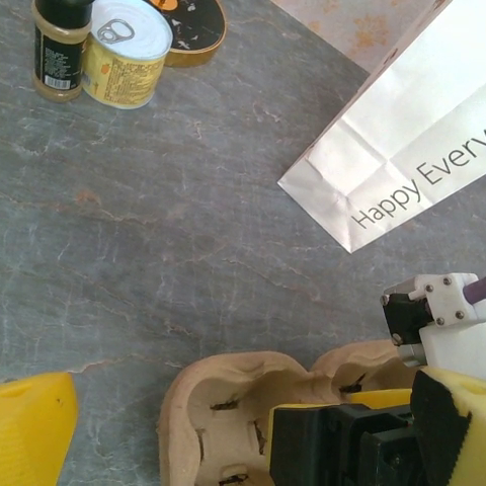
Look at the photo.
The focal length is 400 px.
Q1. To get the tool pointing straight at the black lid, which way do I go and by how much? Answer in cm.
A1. 11.9 centimeters to the left and 9.5 centimeters up

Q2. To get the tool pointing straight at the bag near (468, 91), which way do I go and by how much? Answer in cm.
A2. 15.5 centimeters to the right and 4.8 centimeters up

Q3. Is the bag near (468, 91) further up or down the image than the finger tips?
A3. up

